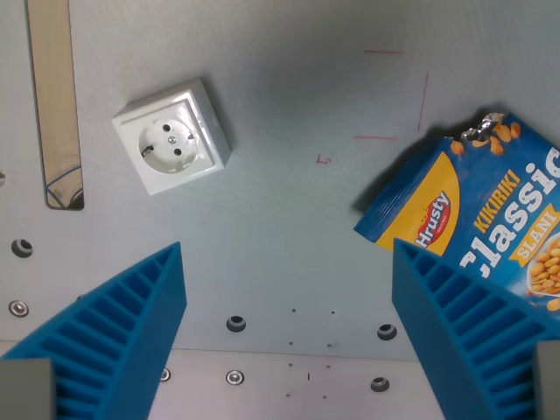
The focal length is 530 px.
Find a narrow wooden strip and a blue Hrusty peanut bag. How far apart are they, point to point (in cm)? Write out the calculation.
Narrow wooden strip: at (55, 96), depth ≈ 41.0 cm
Blue Hrusty peanut bag: at (477, 219), depth ≈ 42.2 cm
Gap across the image ≈ 34.1 cm
Depth gap = 42.2 − 41.0 = 1.2 cm
Straight-line distance = √(gap across the image² + depth gap²) = √(34.1² + 1.2²) = 34.1 cm
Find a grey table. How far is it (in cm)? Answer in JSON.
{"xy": [289, 201], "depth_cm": 45.2}
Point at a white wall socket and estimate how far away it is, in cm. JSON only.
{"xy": [171, 136], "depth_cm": 38.6}
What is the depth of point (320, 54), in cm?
40.1
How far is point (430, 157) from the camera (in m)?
0.404
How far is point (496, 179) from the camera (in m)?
0.409
